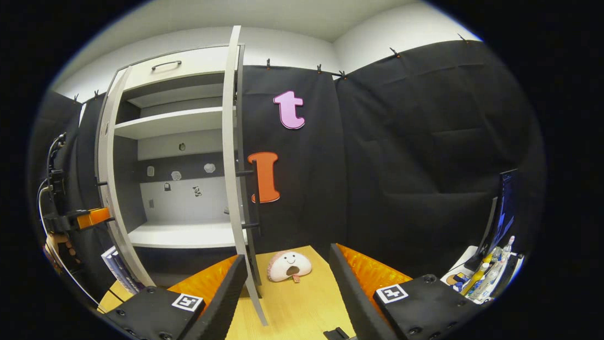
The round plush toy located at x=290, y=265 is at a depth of 68.3 cm.
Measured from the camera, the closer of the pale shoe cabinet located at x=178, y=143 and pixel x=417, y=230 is the pale shoe cabinet located at x=178, y=143.
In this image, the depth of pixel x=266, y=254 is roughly 93.6 cm.
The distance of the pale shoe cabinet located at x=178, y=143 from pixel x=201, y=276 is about 78.1 cm.
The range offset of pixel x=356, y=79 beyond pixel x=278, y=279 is 47.1 cm.
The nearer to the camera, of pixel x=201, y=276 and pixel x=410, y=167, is pixel x=201, y=276.
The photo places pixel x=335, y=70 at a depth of 126.1 cm.
